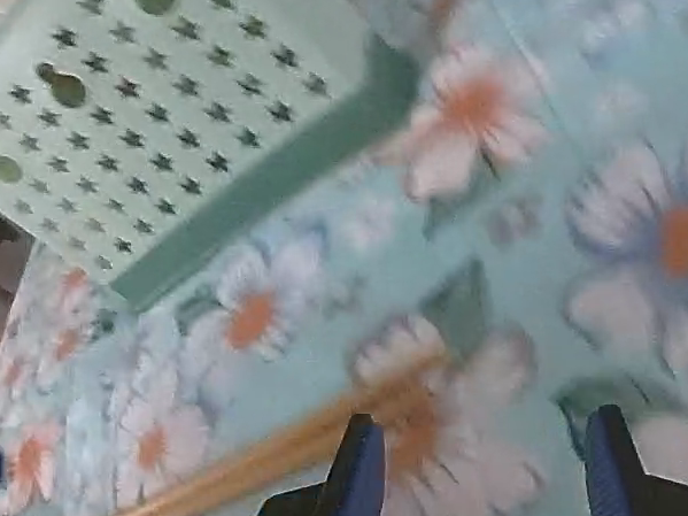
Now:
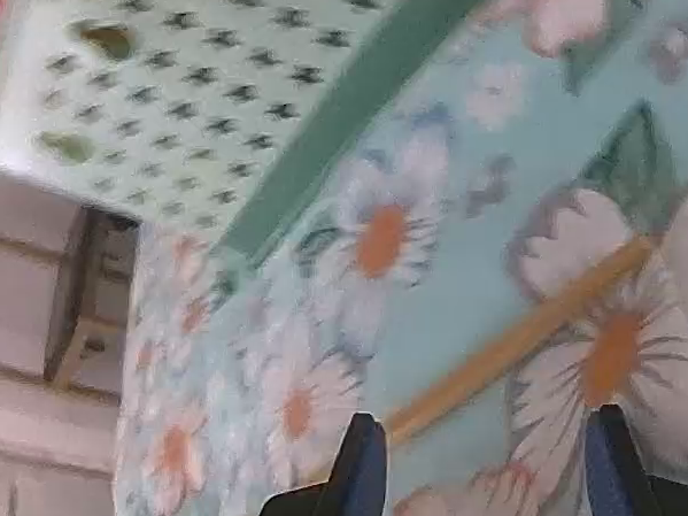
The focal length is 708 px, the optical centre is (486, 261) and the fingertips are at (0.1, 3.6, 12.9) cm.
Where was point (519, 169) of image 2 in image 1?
[372, 289]
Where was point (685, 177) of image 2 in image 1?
[495, 322]
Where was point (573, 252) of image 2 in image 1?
[398, 362]
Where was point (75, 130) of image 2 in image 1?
[11, 153]
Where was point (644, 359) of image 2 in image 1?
[436, 452]
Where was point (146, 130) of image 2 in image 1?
[72, 171]
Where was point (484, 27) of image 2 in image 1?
[372, 163]
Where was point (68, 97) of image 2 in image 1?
[15, 123]
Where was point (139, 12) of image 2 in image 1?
[96, 71]
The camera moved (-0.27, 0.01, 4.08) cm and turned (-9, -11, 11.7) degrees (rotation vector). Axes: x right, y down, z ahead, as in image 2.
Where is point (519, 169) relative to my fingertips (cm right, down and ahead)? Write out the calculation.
Same point in image 1: (372, 289)
Lens distortion: too large to triangulate
Depth by eye: about 16.5 cm
Right of the camera = (x - centre x) * depth / focal length = (519 - 486) * 16.5 / 708 = 0.8 cm
Down from the camera = (y - centre y) * depth / focal length = (169 - 261) * 16.5 / 708 = -2.1 cm
Offset = (right, down, depth) - fingertips = (0.8, -2.1, 16.5) - (0.1, 3.6, 12.9) = (0.7, -5.7, 3.6) cm
Between the fingers? no
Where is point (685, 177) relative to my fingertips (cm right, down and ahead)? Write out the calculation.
Same point in image 1: (495, 322)
Lens distortion: too large to triangulate
Depth by eye: about 13.2 cm
Right of the camera = (x - centre x) * depth / focal length = (685 - 486) * 13.2 / 708 = 3.7 cm
Down from the camera = (y - centre y) * depth / focal length = (177 - 261) * 13.2 / 708 = -1.6 cm
Offset = (right, down, depth) - fingertips = (3.7, -1.6, 13.2) - (0.1, 3.6, 12.9) = (3.6, -5.2, 0.3) cm
Between the fingers? no
